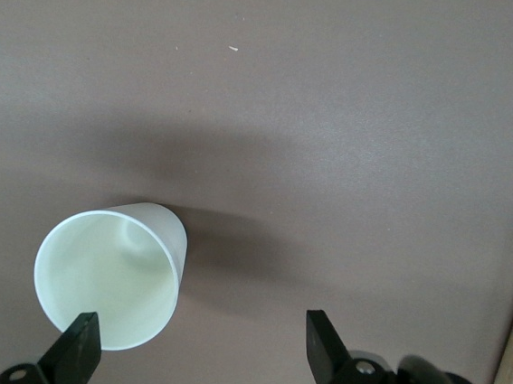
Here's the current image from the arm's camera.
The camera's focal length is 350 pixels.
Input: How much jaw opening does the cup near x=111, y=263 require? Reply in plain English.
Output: A grasp on the cup near x=111, y=263 requires a jaw opening of about 7.9 cm.
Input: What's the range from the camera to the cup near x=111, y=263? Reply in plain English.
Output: Along the camera's viewing axis, the cup near x=111, y=263 is 24.5 cm out.
